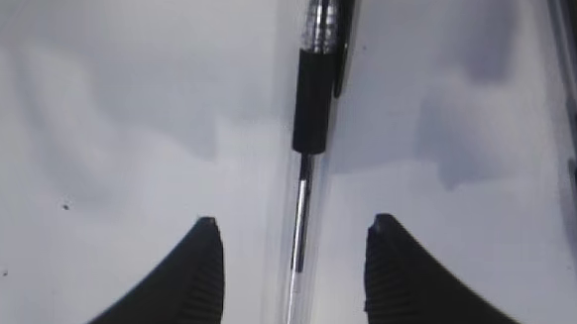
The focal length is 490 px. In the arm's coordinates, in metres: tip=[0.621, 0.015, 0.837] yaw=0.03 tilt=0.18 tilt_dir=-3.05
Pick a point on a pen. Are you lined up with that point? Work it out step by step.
Pen: pixel (313, 97)
Spot straight below the gripper: (308, 164)
Error right in the image ≈ 0.002 m
Error up in the image ≈ 0.025 m
Image right, in the arm's axes = (cos(yaw), sin(yaw)) = (cos(0.03), sin(0.03)) = (1.000, 0.030)
Image up, in the arm's axes = (-sin(yaw), cos(yaw)) = (-0.030, 1.000)
Move = error right × image right + error up × image up = 0.002 × (1.000, 0.030) + 0.025 × (-0.030, 1.000) = (0.001, 0.025) m
Target = tip + move = (0.621, 0.015) + (0.001, 0.025) = (0.622, 0.040) m
Distance to move = √(0.001² + 0.025²) = 0.025 m
Lined up (within 0.02 m)? 0.025 ≥ 0.02, so no
